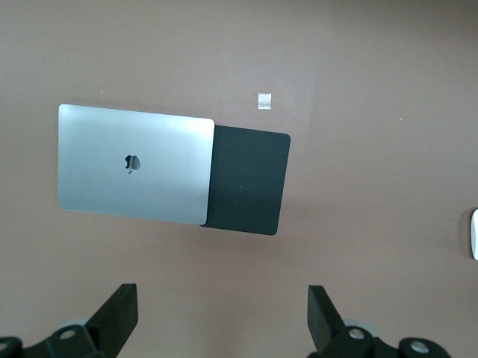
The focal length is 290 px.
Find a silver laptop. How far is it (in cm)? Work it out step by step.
Position in the image: (138, 164)
Edge pixels: (58, 156), (210, 172)
Apparent size = √((210 - 58)² + (172 - 156)²) = 153 px
True size ≈ 30.3 cm
Distance from the camera = focal length × true size / apparent size = 290 × 30.3 / 153 = 57.4 cm
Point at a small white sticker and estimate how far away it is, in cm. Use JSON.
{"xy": [264, 98], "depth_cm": 55.2}
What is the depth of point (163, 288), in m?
0.618
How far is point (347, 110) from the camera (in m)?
0.552
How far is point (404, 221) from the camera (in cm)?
58.4
